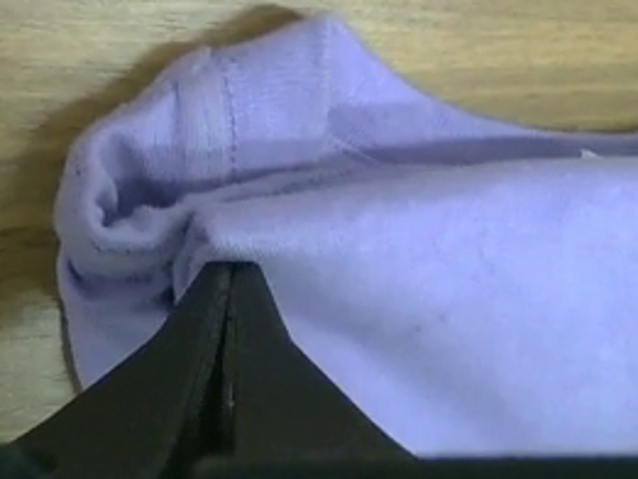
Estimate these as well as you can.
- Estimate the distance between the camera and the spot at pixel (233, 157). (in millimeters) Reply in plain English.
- Somewhere near 159mm.
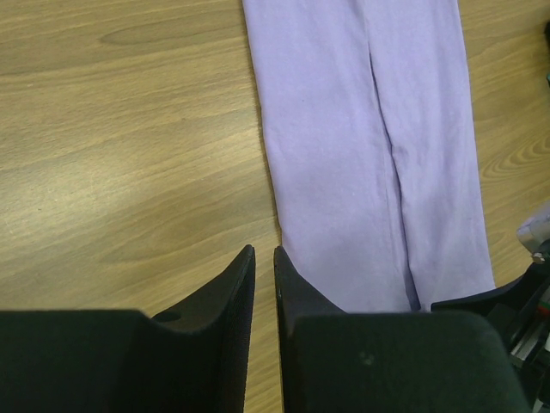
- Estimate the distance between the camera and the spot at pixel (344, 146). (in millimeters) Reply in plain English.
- Somewhere near 306mm.
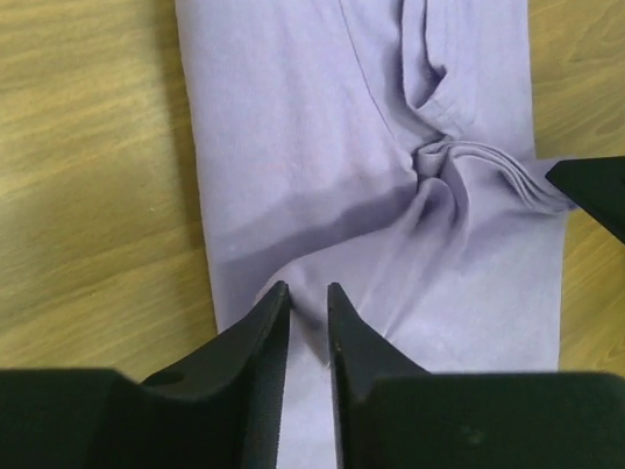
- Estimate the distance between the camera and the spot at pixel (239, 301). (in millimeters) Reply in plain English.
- Somewhere near 201mm.
